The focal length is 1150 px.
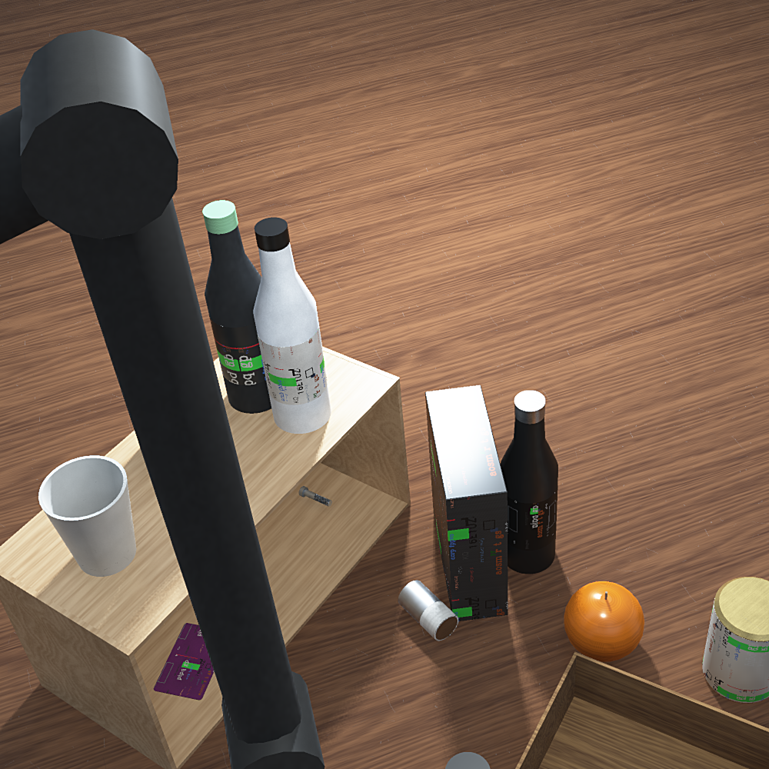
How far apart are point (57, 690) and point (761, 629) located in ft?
2.28

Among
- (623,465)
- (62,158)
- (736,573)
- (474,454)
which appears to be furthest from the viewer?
(623,465)

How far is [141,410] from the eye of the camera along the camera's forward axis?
0.66m

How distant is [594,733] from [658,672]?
99mm

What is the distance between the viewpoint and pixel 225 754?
1.12 meters

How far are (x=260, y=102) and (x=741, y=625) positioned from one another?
4.581 ft

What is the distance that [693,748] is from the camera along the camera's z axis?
1.08 m

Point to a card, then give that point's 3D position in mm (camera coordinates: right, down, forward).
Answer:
[187, 666], at (-205, 293, 1192)

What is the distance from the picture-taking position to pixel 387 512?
133.0cm

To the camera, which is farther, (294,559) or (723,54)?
(723,54)

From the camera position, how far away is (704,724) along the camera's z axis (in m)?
1.06

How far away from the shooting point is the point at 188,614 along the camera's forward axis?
1.24 metres

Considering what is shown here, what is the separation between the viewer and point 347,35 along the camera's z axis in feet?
7.49

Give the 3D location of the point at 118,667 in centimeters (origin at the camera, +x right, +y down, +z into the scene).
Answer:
(-23.5, 25.0, 101.1)

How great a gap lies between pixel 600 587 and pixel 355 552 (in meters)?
0.29

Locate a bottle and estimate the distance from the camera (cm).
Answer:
[289,335], 107.6 cm

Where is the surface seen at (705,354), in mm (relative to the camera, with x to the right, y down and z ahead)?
(419, -39, 1499)

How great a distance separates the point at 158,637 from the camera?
1224mm

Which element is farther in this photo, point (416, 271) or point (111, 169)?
point (416, 271)
